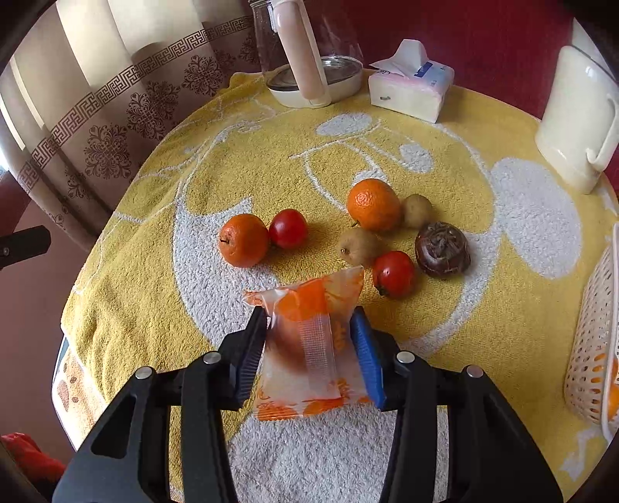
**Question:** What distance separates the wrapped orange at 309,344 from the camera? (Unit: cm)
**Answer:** Approx. 10.6 cm.

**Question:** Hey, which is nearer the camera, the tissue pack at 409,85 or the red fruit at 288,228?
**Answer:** The red fruit.

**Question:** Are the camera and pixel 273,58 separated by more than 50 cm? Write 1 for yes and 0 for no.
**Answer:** 0

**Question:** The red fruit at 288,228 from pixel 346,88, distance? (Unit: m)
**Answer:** Approx. 0.239 m.

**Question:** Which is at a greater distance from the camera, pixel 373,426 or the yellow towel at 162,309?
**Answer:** The yellow towel at 162,309.

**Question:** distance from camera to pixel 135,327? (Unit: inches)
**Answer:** Approx. 6.9 in.

